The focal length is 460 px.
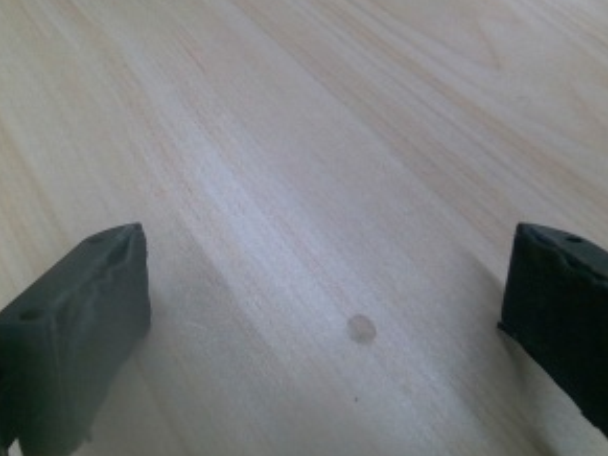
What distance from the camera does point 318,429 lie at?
0.300 ft

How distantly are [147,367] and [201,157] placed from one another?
0.184ft

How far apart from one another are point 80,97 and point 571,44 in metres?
0.154

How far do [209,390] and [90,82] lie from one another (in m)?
0.100

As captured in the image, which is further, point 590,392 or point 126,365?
point 126,365

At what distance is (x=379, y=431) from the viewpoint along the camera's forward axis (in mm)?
92

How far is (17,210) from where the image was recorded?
115 mm

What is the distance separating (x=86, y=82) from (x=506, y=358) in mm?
137

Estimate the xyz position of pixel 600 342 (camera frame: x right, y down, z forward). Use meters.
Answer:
(0.044, 0.017, 0.069)

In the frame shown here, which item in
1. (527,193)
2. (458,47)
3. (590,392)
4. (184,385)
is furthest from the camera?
(458,47)

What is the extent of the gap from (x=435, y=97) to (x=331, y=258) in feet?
0.201

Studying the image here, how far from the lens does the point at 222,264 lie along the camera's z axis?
0.108 metres

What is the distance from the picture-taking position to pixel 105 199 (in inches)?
4.60

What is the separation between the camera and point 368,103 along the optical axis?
0.436 ft

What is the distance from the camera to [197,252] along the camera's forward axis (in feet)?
0.360

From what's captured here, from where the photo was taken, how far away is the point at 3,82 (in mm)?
135

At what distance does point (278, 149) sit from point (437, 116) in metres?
0.047

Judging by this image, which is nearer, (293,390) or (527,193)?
(293,390)

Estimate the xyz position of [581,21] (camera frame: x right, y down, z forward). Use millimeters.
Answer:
(91, -68, 152)

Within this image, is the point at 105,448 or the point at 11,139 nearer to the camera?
the point at 105,448

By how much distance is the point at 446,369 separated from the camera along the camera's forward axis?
9.8cm

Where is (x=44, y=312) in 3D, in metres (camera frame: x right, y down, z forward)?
(-0.035, 0.011, 0.060)

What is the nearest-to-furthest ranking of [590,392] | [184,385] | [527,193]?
[590,392] → [184,385] → [527,193]
